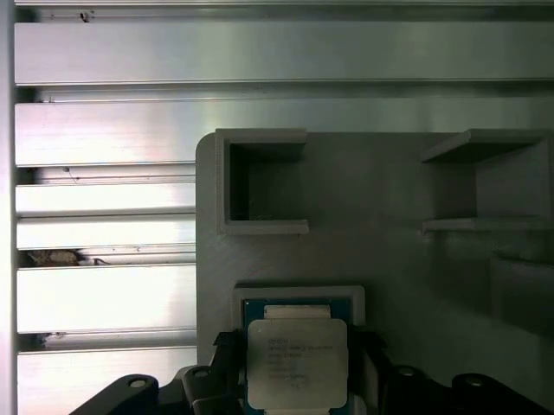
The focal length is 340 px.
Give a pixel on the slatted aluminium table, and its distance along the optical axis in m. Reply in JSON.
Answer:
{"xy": [104, 112], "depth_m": 0.166}

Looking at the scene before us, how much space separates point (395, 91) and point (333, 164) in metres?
0.052

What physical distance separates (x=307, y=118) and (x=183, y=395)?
5.08 inches

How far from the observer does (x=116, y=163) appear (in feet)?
0.543

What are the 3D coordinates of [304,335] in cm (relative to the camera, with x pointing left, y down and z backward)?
(-1.1, 5.1, -14.0)

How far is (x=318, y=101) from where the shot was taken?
0.169 metres

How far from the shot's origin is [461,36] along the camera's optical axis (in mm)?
173

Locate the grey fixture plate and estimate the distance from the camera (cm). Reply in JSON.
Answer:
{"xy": [389, 216], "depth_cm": 16.3}

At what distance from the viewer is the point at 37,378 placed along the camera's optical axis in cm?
16.1

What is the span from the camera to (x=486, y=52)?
17.4 centimetres

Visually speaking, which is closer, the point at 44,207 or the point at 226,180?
the point at 226,180

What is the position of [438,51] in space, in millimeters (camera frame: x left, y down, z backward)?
(-82, -82, -173)

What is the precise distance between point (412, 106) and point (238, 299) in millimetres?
126

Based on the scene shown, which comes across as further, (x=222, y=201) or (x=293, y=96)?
(x=293, y=96)

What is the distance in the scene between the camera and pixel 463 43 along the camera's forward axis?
0.173 meters

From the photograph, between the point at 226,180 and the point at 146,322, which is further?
the point at 146,322

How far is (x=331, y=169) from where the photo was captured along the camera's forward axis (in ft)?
0.535

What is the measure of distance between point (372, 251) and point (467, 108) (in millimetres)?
88

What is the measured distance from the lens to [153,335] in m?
0.164
